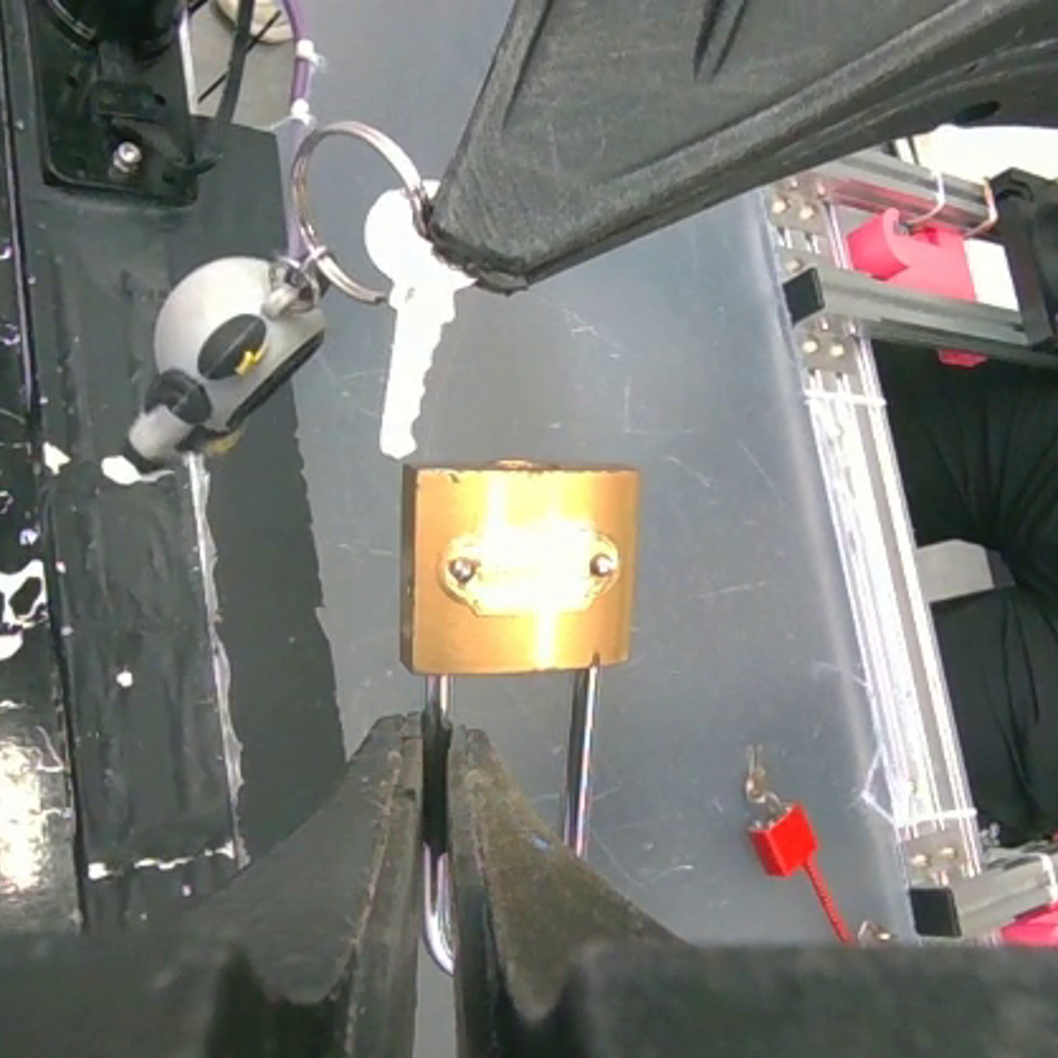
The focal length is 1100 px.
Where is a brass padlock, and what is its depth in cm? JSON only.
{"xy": [517, 530], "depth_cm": 13.2}
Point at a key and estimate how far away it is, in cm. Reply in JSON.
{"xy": [426, 279], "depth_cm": 13.2}
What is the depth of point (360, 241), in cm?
56.5
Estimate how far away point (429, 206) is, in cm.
12.9
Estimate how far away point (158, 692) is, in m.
0.46
